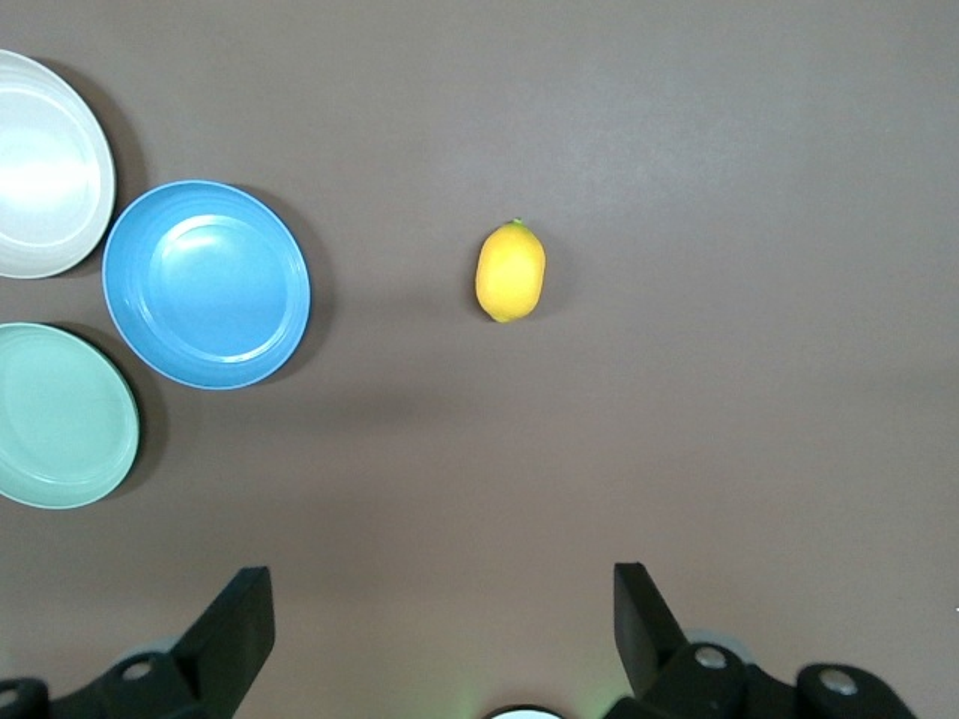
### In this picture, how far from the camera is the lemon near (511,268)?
About 50.3 cm

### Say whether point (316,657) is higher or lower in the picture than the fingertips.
Lower

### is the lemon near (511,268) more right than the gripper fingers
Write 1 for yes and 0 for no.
1

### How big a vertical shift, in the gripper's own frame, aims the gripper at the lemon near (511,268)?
Up 10.0 cm

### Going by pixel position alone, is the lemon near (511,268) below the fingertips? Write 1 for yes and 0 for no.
0

